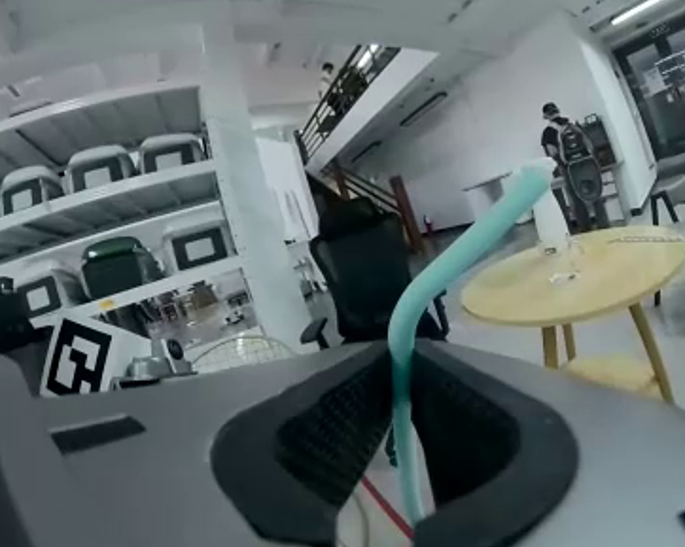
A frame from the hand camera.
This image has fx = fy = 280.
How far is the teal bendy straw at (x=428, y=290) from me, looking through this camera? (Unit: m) 0.1
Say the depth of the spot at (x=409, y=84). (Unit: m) 3.3
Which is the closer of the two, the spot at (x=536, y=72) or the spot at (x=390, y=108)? spot at (x=536, y=72)
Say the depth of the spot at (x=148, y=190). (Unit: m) 1.2
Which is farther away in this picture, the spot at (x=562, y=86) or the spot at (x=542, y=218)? spot at (x=562, y=86)
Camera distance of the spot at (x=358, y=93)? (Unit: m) 4.4
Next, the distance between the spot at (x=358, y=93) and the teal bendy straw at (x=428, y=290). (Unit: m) 5.3
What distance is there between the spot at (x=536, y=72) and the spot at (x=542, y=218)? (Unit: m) 3.7
